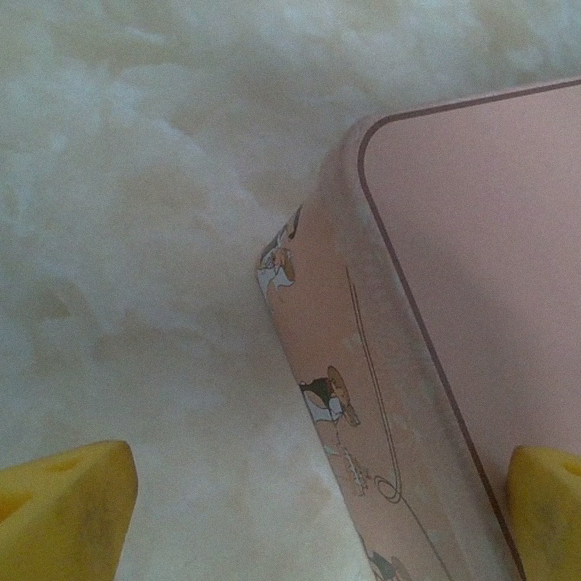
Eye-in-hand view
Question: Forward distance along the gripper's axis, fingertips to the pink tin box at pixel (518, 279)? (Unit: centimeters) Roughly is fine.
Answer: 3

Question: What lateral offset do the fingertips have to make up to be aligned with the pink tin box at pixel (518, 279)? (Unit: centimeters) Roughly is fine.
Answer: 4 right

